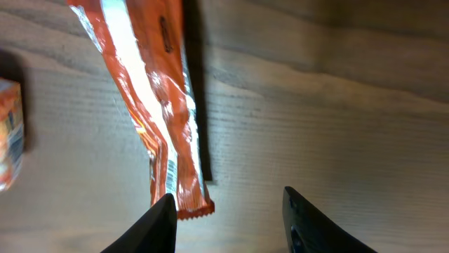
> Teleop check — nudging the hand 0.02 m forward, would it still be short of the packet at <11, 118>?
Yes.
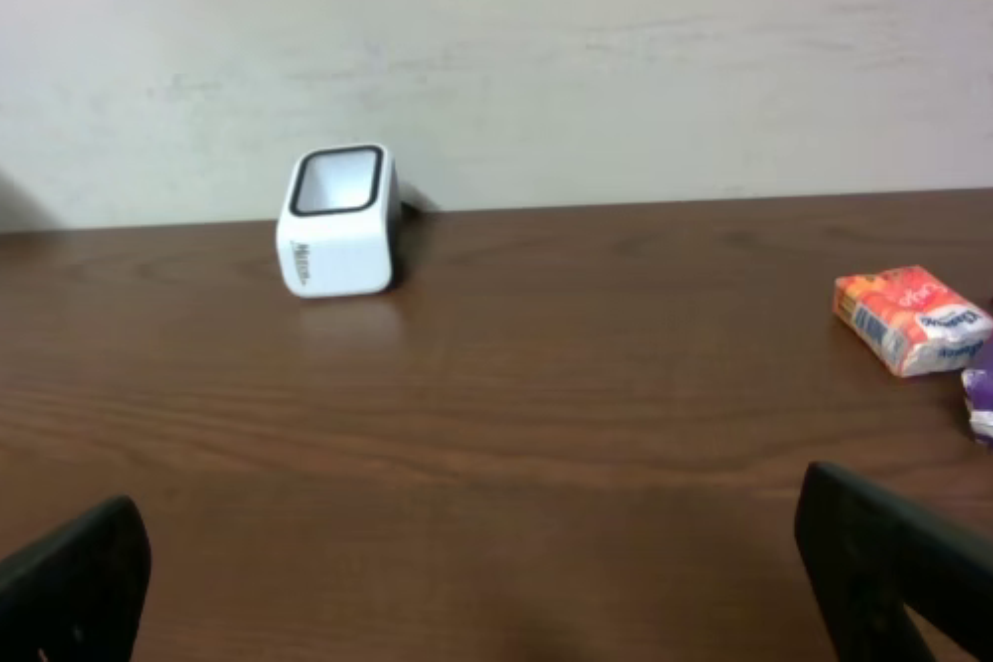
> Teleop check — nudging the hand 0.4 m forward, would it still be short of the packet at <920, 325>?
No.
